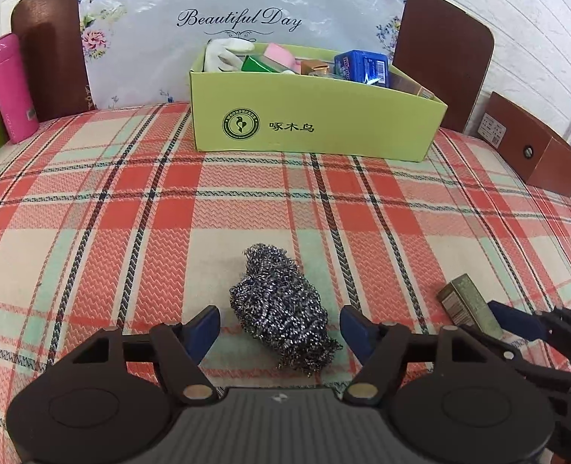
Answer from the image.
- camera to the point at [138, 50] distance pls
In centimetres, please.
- 30.3 cm
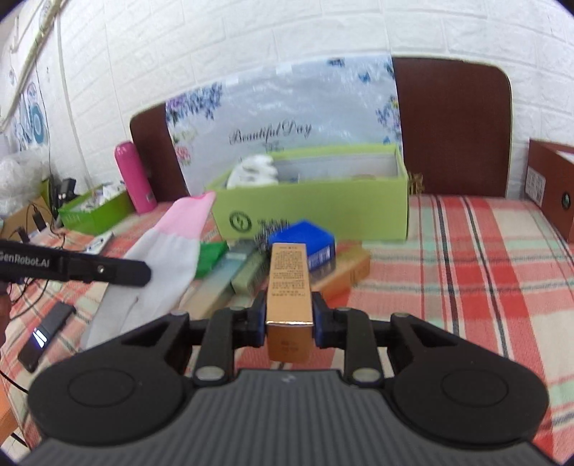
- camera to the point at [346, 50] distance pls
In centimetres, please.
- 37.2 cm
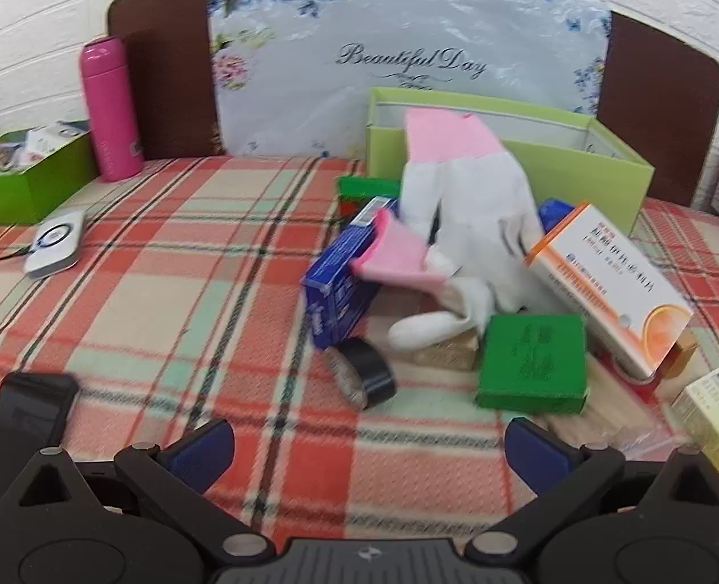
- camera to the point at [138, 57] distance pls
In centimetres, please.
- 45.2 cm
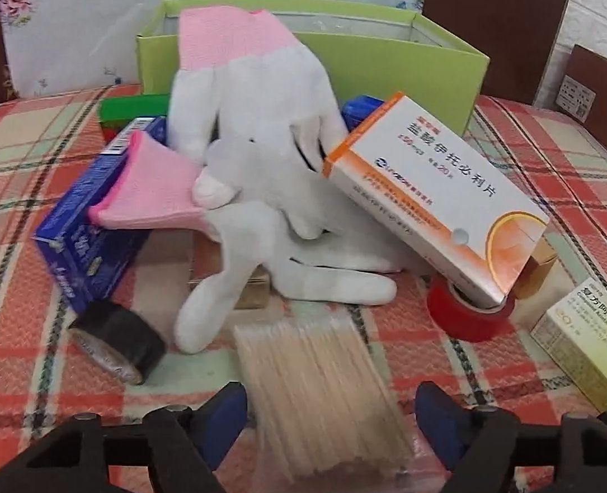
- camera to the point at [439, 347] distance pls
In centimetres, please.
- 19.5 cm
